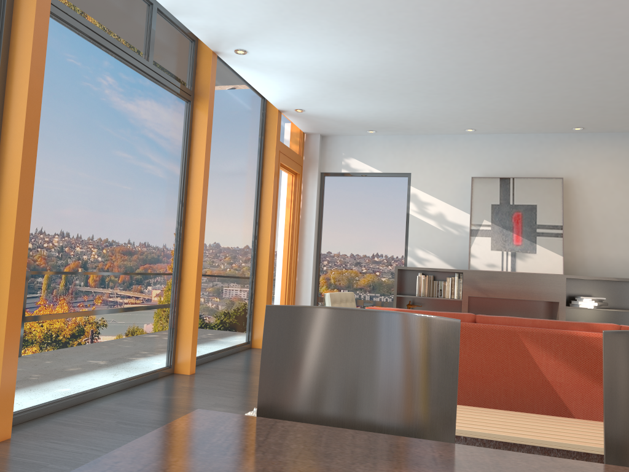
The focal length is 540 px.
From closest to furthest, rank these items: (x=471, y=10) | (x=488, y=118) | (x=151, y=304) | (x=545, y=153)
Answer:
(x=471, y=10), (x=151, y=304), (x=488, y=118), (x=545, y=153)

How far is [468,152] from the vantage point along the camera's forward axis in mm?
7943

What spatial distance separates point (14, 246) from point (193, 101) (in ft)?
8.82

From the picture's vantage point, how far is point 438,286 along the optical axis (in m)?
7.37

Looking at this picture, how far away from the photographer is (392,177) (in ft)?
27.2

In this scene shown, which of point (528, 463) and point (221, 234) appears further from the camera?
point (221, 234)

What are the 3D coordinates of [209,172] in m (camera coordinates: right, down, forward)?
(-1.04, -0.58, 5.39)

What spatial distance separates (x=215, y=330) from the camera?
240 inches

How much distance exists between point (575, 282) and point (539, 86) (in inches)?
113

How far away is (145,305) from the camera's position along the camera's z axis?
4744 mm

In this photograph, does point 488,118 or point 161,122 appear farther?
point 488,118

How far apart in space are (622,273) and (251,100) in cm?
540

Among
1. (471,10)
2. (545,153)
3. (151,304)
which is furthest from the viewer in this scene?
(545,153)

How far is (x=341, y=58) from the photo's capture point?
537 centimetres

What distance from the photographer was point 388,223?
27.0 feet

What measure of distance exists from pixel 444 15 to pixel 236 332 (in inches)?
167

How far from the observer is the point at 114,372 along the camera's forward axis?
4.35 m

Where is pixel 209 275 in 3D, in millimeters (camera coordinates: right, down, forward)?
(-1140, 480, 5895)

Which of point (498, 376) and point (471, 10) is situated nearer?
point (498, 376)

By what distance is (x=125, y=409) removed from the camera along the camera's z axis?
3.86 m

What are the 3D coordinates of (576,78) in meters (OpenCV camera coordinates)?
(2.67, -1.56, 5.55)

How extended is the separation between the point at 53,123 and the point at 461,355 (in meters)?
2.99

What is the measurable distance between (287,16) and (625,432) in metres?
4.14
